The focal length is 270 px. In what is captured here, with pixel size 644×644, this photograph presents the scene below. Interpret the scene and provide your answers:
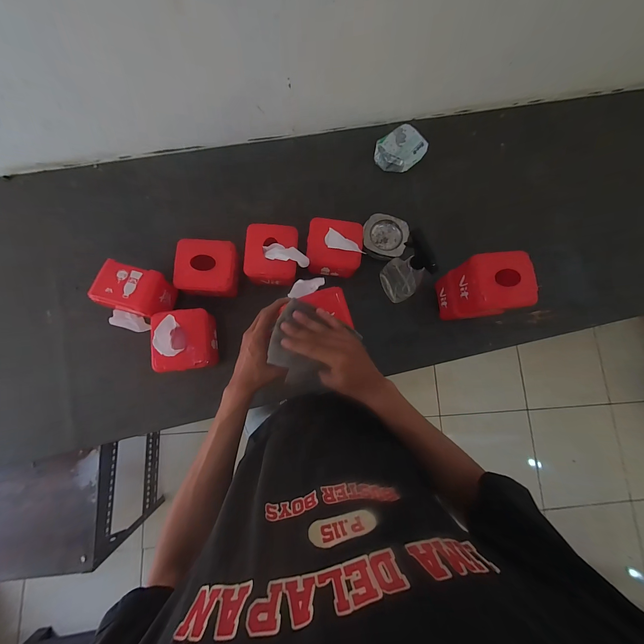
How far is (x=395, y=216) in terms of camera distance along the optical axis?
73.8cm

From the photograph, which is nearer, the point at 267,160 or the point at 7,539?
the point at 267,160

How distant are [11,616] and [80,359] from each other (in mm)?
1515

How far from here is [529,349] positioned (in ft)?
5.396

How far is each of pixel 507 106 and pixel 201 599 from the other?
1230mm

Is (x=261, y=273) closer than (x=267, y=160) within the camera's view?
Yes

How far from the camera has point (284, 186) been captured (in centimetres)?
72.1

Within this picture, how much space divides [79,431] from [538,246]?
1.337 metres

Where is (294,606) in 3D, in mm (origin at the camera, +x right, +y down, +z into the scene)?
(-19, 194, 187)

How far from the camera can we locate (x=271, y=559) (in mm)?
220

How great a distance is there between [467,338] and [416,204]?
39.7cm

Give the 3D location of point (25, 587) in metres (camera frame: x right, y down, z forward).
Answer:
(-1.240, 1.112, 1.147)

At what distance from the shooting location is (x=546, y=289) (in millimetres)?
838

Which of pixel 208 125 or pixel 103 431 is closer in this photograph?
pixel 103 431

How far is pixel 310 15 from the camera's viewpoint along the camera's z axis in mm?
538

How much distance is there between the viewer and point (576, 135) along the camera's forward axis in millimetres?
962

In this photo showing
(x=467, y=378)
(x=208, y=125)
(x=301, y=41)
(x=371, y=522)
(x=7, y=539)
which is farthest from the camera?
(x=467, y=378)

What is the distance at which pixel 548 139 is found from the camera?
37.31 inches

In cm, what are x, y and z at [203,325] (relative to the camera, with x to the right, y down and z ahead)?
(-25.6, 0.8, 59.0)

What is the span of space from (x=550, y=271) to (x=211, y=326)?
98.1 cm

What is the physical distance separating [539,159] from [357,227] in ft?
2.756

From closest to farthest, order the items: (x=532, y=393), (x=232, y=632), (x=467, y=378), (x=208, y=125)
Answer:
(x=232, y=632) → (x=208, y=125) → (x=467, y=378) → (x=532, y=393)

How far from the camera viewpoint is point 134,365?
0.630 metres
